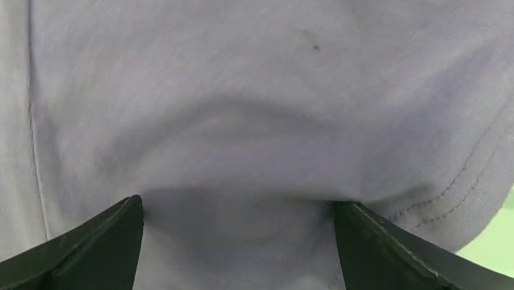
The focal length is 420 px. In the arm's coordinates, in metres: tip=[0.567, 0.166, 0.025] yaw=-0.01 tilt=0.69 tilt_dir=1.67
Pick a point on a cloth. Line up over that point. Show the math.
Cloth: at (246, 60)
Where the gripper would land: (237, 206)
Gap right in the picture: about 0.003 m
Gap up in the picture: about 0.050 m
Picture right, in the arm's axes = (cos(yaw), sin(yaw)) = (cos(-0.01), sin(-0.01)) = (1.000, -0.010)
Picture up, in the arm's axes = (-sin(yaw), cos(yaw)) = (0.010, 1.000)
Move = gap right * picture right + gap up * picture up = 0.003 * (1.000, -0.010) + 0.050 * (0.010, 1.000) = (0.004, 0.050) m
New position = tip + move = (0.567, 0.166) + (0.004, 0.050) = (0.571, 0.216) m
Length of the move = sqrt(0.004^2 + 0.050^2) = 0.050 m
Already lined up (within 0.02 m)? 0.050 >= 0.02, so no
